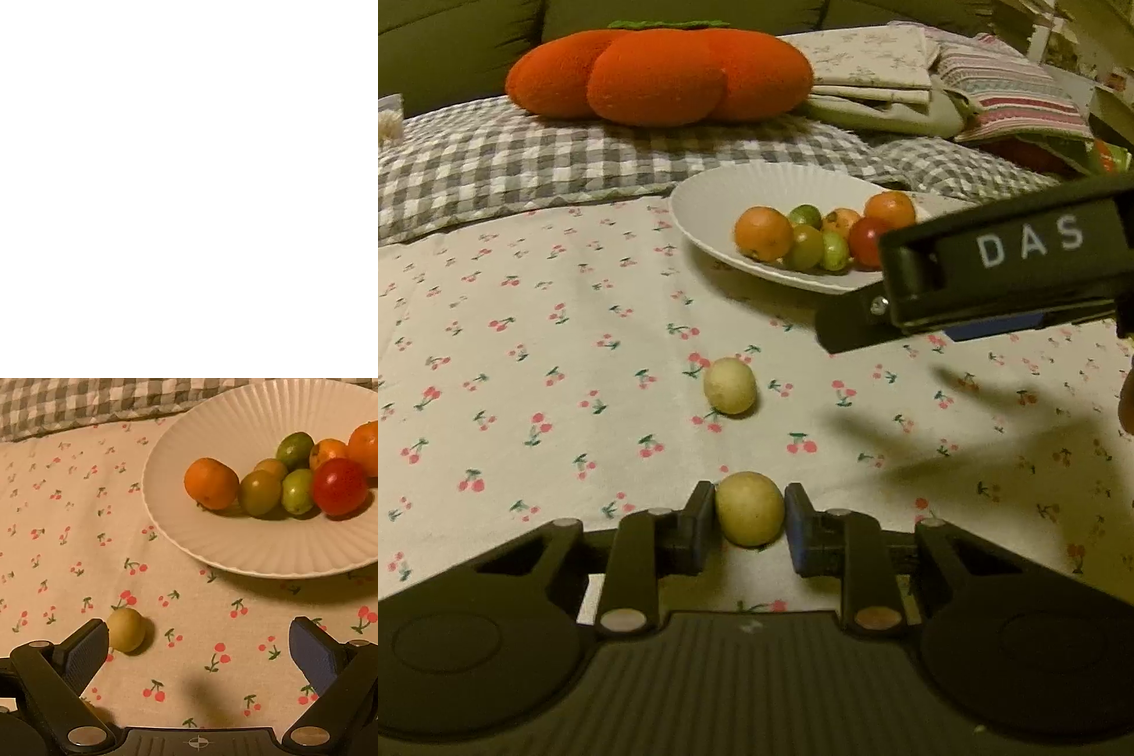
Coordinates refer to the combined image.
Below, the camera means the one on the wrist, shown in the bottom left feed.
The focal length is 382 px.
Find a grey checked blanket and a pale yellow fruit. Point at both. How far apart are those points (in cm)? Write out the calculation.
Grey checked blanket: pixel (98, 380), depth: about 39.6 cm
Pale yellow fruit: pixel (126, 630), depth: about 21.3 cm
Gap across the image: about 24.1 cm
Depth gap = 39.6 - 21.3 = 18.3 cm
Straight-line distance = sqrt(gap across the image^2 + depth gap^2) = sqrt(24.1^2 + 18.3^2) = 30.3 cm
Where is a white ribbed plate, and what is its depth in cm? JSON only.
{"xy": [225, 421], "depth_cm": 30.8}
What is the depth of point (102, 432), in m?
0.39
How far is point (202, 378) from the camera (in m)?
0.36
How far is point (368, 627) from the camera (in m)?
0.19
